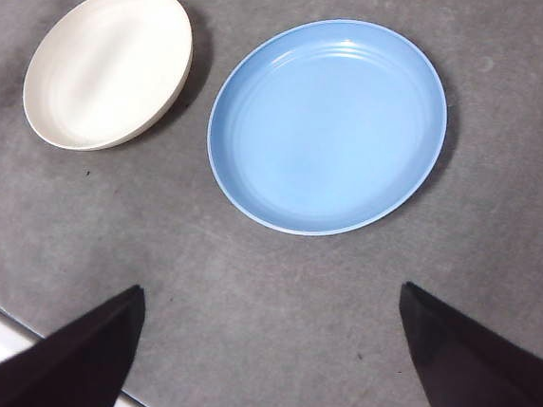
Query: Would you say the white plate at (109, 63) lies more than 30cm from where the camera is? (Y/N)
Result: Y
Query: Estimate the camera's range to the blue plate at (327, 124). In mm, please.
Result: 376mm
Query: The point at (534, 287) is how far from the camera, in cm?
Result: 29.6cm
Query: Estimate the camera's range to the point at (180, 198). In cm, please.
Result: 39.8cm
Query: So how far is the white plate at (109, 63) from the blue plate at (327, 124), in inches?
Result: 10.3in
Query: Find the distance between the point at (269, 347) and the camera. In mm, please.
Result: 332mm
